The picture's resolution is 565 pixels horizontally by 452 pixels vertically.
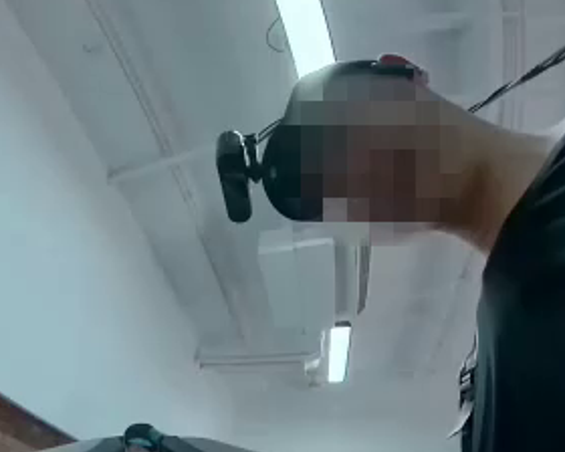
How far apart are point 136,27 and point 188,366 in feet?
9.29

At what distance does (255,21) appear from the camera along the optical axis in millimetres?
1698

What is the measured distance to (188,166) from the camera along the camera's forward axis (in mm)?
2039

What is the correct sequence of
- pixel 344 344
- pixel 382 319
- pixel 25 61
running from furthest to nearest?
pixel 382 319 > pixel 344 344 > pixel 25 61

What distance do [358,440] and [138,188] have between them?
11.989 feet

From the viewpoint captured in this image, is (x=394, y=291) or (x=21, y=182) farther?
(x=394, y=291)

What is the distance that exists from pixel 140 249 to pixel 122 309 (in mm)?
552

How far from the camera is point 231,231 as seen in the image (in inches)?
94.64

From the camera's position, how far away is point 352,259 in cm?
220.8

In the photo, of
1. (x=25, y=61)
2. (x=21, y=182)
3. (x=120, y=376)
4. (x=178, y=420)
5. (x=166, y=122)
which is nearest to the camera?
(x=21, y=182)

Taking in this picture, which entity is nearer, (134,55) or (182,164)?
(134,55)

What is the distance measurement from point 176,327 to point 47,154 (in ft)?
6.18

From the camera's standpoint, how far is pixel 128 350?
1.73m

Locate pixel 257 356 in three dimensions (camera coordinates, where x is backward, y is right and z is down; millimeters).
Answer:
(-3203, -200, 1391)

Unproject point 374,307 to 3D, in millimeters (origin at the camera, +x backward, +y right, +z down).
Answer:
(-3161, 932, 764)

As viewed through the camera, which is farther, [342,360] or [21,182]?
[342,360]

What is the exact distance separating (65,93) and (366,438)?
4.46 meters

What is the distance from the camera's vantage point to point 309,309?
96.01 inches

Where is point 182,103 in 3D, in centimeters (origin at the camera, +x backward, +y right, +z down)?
(-187.4, -57.2, -79.6)

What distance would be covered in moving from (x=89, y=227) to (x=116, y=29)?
3.972ft

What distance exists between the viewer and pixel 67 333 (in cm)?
119.8

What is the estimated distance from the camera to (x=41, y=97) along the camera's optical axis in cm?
133.1

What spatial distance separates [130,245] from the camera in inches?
79.21
